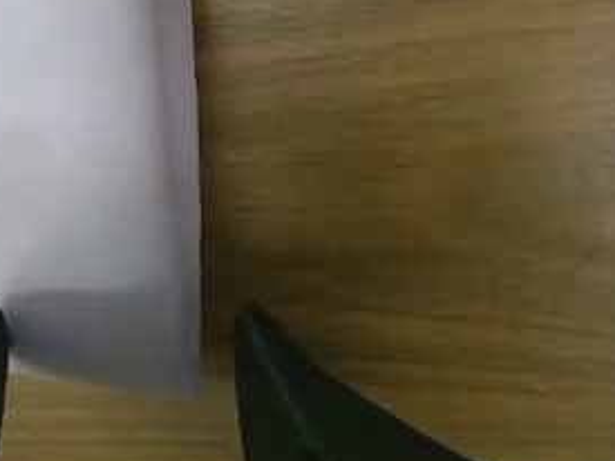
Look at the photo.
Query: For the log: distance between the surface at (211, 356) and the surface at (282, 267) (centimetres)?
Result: 2.3 cm
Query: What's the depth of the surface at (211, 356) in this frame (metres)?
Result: 0.157 m
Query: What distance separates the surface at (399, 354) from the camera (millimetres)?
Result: 149 mm
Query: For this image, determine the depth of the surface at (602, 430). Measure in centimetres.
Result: 14.7 cm
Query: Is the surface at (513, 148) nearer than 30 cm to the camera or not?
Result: yes
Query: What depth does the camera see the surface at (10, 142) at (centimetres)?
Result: 13.9 cm
